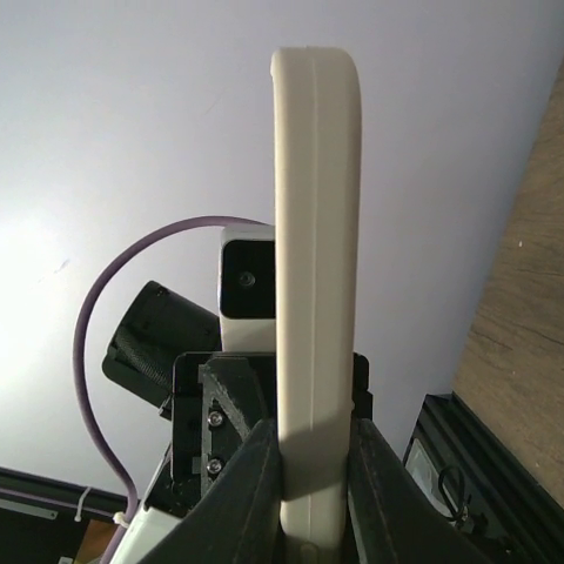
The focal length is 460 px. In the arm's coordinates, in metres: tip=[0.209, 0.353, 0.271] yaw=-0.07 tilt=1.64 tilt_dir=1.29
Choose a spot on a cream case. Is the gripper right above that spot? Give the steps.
Cream case: at (315, 235)
Going straight down, the gripper lands: right of the image
Gap right in the image ~ 0.043 m (as if seen from straight overhead; perspective puts the point's pixel left of the landing spot)
Gap up in the image ~ -0.018 m
Image right, in the arm's axes = (cos(yaw), sin(yaw)) = (cos(-0.07), sin(-0.07)) = (0.998, -0.070)
Image up, in the arm's axes = (-sin(yaw), cos(yaw)) = (0.070, 0.998)
Move = gap right * image right + gap up * image up = 0.043 * (0.998, -0.070) + (-0.018) * (0.070, 0.998) = (0.042, -0.021) m
New position = tip + move = (0.209, 0.353) + (0.042, -0.021) = (0.251, 0.332) m
Distance to move = sqrt(0.042**2 + (-0.021)**2) = 0.047 m
Lined up (within 0.02 m)? 0.047 >= 0.02, so no
